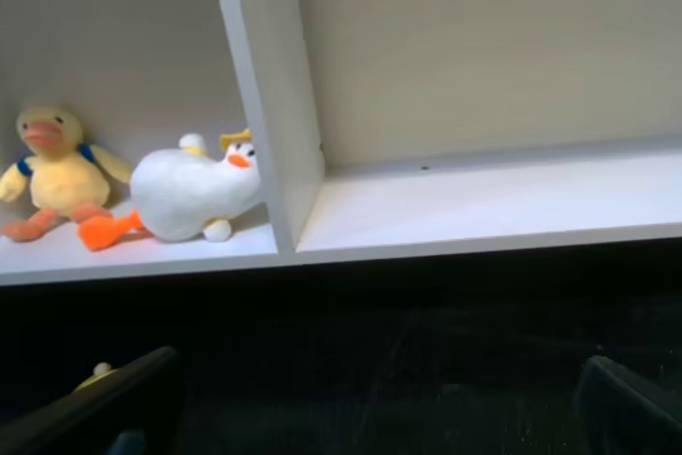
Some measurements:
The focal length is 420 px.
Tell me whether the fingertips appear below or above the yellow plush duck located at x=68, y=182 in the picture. The fingertips appear below the yellow plush duck located at x=68, y=182 in the picture.
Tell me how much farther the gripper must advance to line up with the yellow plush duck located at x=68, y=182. Looks like 30 centimetres.
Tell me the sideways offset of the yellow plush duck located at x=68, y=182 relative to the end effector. Best guess: 31 centimetres left.
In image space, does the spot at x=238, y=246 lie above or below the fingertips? The spot at x=238, y=246 appears above the fingertips in the 2D image.
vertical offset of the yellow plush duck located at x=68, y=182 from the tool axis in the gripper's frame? It's 7 centimetres down.
